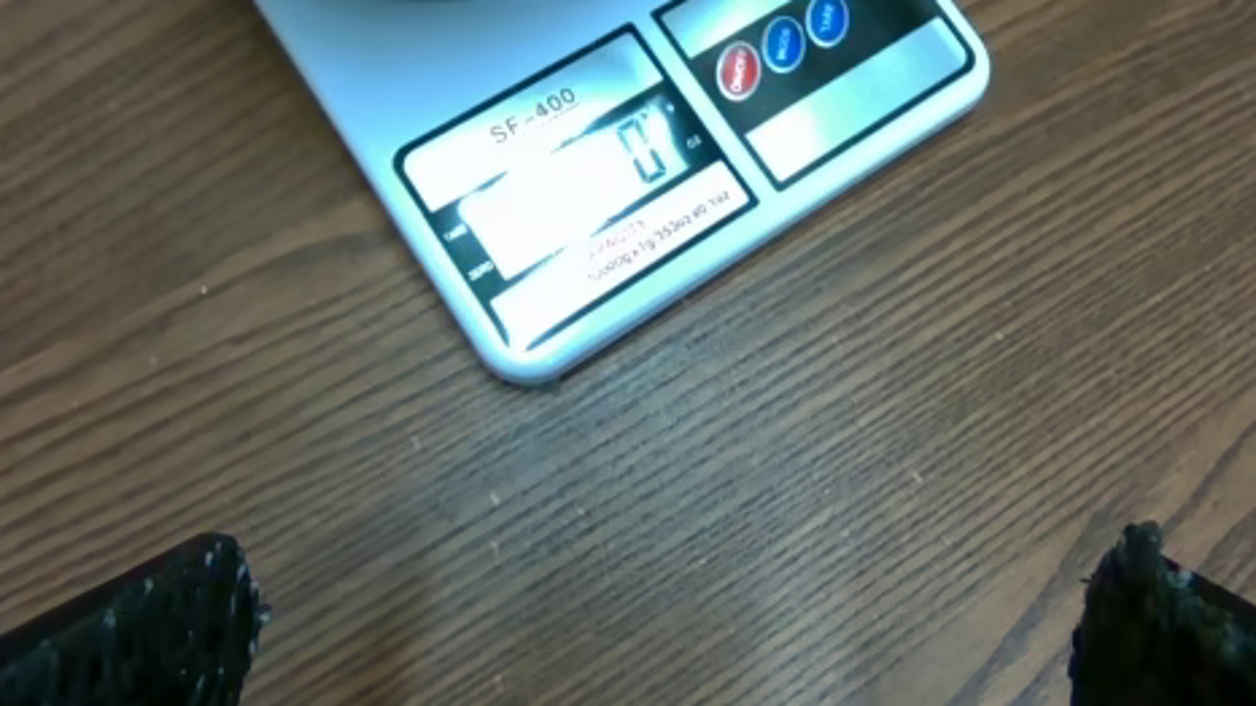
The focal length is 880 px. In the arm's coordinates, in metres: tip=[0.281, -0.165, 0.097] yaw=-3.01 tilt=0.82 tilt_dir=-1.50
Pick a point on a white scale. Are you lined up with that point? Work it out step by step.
White scale: pixel (613, 87)
Going straight down, the gripper lands at: (650, 599)
Error right in the image ≈ -0.012 m
Error up in the image ≈ 0.115 m
Image right, in the arm's axes = (cos(yaw), sin(yaw)) = (cos(-3.01), sin(-3.01)) = (-0.991, -0.131)
Image up, in the arm's axes = (-sin(yaw), cos(yaw)) = (0.131, -0.991)
Move = error right × image right + error up × image up = -0.012 × (-0.991, -0.131) + 0.115 × (0.131, -0.991) = (0.027, -0.112) m
Target = tip + move = (0.281, -0.165) + (0.027, -0.112) = (0.308, -0.277) m
Distance to move = √(0.027² + (-0.112)²) = 0.115 m
Lined up (within 0.02 m)? 0.115 ≥ 0.02, so no
